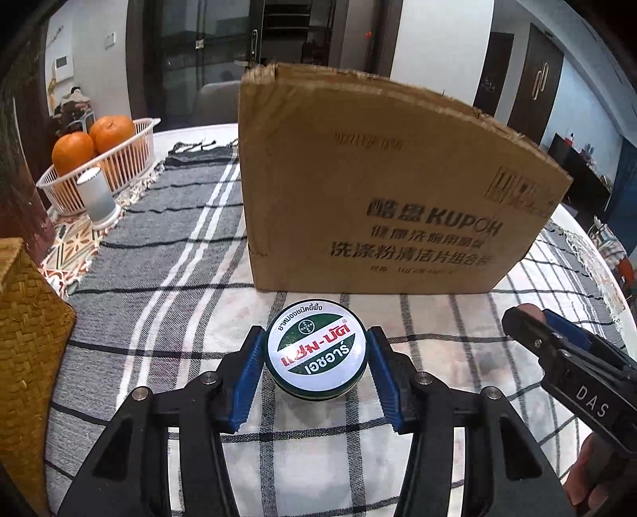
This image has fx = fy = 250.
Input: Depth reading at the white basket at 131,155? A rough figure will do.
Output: 268 mm
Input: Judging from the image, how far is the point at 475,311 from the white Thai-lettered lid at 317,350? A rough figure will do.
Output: 178 mm
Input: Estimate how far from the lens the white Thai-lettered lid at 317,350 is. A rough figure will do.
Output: 103 mm
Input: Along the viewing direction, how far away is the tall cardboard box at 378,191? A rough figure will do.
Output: 119 mm
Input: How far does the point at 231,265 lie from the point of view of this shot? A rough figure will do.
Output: 204 mm
